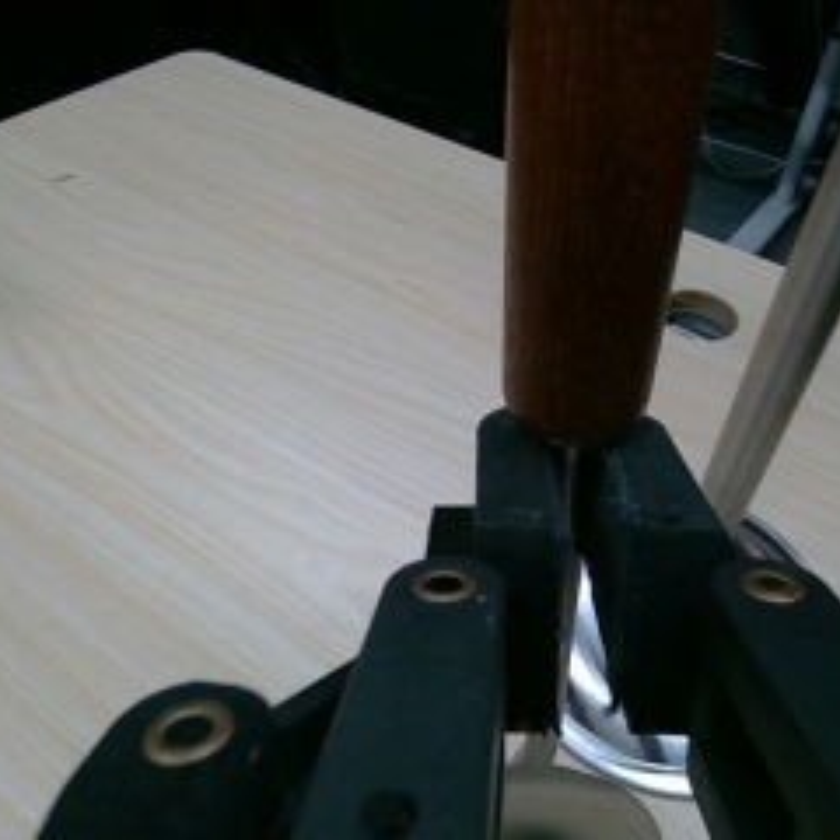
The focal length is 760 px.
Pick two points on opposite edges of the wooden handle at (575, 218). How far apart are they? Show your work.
Actual size ≈ 1.8 cm
Endpoints: (507, 216), (679, 223)
Size in the image = √((679 - 507)² + (223 - 216)²) = 172 px
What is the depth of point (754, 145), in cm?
196.4
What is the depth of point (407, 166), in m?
0.584
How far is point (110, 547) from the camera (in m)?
0.343
